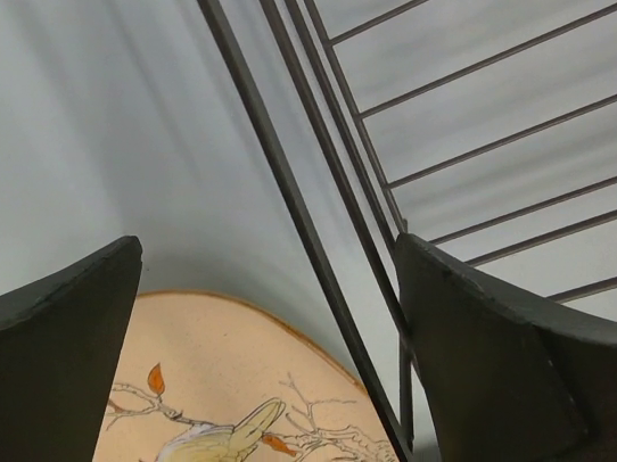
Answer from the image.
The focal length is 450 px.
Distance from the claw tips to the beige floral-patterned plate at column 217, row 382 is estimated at 5 inches.
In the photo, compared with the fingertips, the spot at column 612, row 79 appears higher.
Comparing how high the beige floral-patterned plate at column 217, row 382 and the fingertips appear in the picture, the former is lower.
